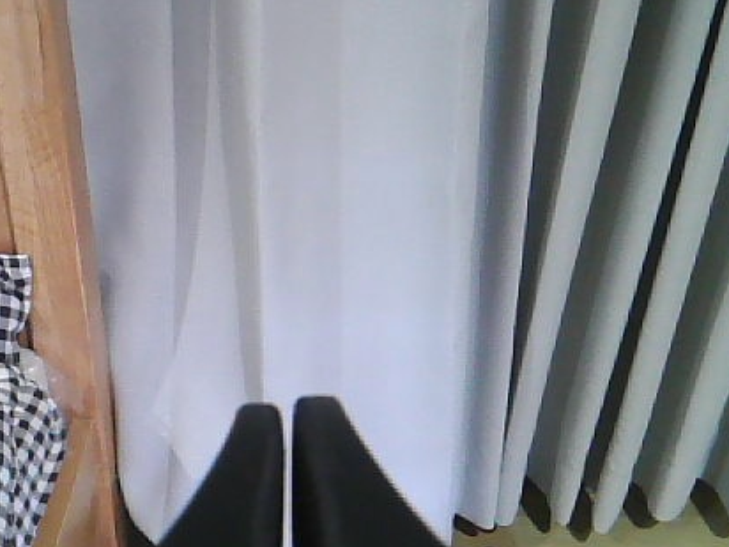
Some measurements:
point (705, 358) depth (from camera) - 1.202 m
depth reading for point (349, 57) - 0.865 m
measured depth of point (420, 420) - 1.034 m
point (404, 301) distance from viewpoint - 0.976 m
which nearer point (349, 376) vs point (593, 381) - Point (349, 376)
point (519, 537) observed depth - 1.359 m
direct distance point (705, 358)–point (349, 376) - 0.496 m
